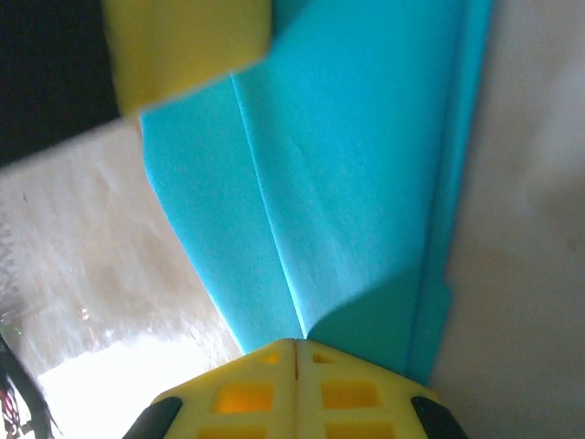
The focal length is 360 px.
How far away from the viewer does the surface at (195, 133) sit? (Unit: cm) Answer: ~9.4 cm
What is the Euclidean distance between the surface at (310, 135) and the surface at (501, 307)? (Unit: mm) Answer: ~47 mm
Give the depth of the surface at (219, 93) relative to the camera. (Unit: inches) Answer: ~3.3 in
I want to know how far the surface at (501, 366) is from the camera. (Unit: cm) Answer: ~6.4 cm
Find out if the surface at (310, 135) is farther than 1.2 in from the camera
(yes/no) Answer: yes
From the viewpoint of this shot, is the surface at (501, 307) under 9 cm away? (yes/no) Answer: yes
